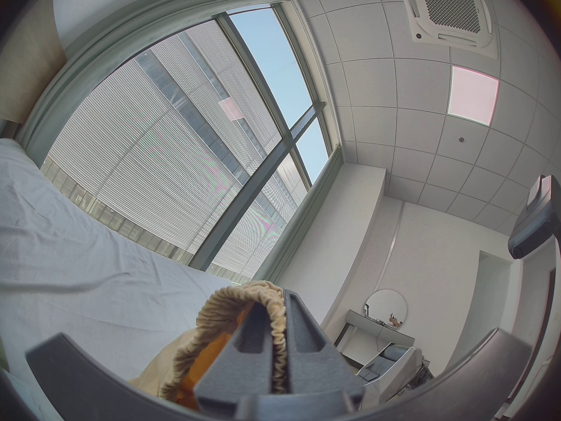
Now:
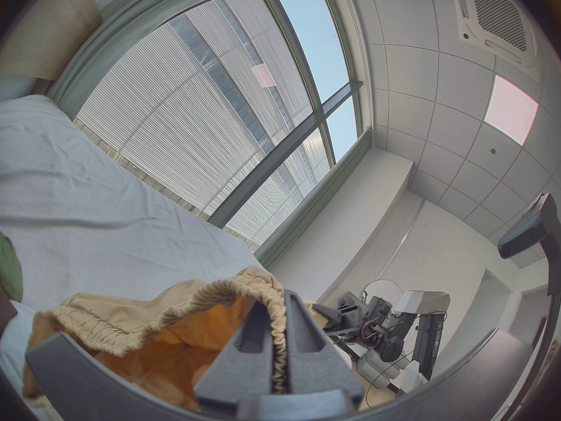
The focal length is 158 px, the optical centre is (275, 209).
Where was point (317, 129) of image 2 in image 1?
[288, 155]
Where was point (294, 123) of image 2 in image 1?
[266, 151]
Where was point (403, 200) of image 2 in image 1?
[384, 207]
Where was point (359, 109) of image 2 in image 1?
[325, 129]
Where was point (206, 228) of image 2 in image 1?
[187, 274]
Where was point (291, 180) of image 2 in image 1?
[271, 207]
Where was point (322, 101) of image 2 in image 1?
[290, 127]
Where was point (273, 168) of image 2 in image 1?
[252, 198]
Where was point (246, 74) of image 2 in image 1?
[215, 109]
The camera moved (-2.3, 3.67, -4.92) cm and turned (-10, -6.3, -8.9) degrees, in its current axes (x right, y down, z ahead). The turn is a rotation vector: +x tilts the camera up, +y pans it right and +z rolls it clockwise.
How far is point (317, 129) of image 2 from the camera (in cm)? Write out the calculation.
Same point in image 1: (288, 155)
Lens distortion: too large to triangulate
Depth ≈ 175.9 cm
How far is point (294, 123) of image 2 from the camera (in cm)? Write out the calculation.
Same point in image 1: (266, 151)
Lens distortion: too large to triangulate
Depth ≈ 156.4 cm
